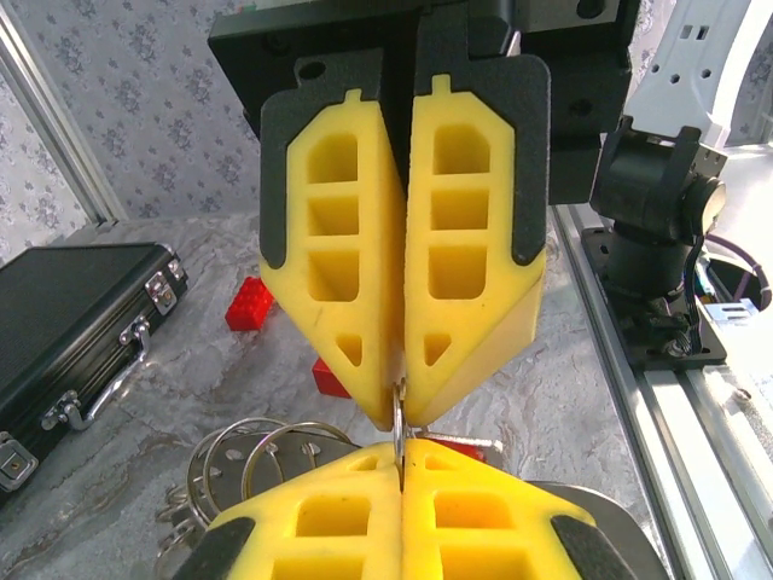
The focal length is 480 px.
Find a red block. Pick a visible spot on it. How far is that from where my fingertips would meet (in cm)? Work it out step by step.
Where the fingertips would meet: at (399, 469), depth ~ 9.3 cm
Red block: at (254, 301), depth ~ 47.6 cm
Forward = object depth - fingertip depth = 47.6 - 9.3 = 38.3 cm
Right of the fingertips ~ -14.0 cm
Down from the fingertips ~ -2.4 cm
Total distance = sqrt(forward**2 + right**2 + down**2) = sqrt(38.3**2 + (-14.0)**2 + (-2.4)**2) = 40.8 cm
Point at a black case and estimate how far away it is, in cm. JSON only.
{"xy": [81, 308], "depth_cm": 42.5}
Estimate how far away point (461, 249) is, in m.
0.09
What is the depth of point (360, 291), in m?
0.09
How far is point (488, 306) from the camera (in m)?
0.09
